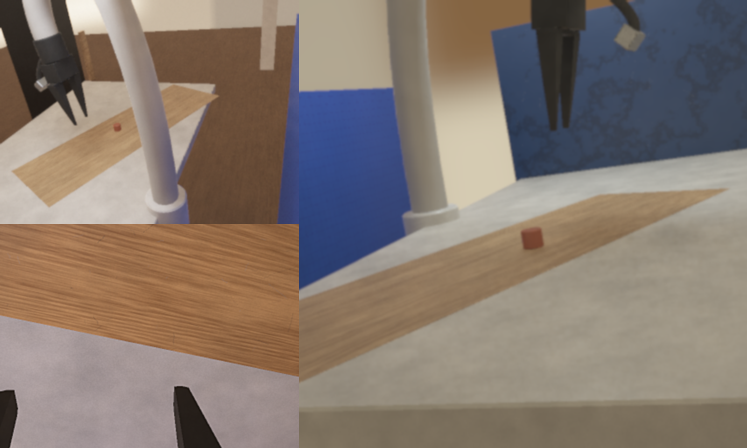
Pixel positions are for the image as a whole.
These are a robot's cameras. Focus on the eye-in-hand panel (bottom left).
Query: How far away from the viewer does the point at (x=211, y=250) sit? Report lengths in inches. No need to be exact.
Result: I'd estimate 9 in.
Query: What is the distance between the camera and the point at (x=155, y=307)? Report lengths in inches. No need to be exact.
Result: Maybe 10 in.
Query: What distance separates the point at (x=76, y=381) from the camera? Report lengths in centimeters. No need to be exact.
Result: It's 30 cm away.
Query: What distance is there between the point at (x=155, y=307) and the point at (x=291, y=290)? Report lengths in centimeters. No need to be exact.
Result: Somewhere around 7 cm.
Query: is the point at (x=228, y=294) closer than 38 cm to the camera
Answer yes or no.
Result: yes
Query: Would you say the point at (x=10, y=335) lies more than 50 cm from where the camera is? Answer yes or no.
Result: no
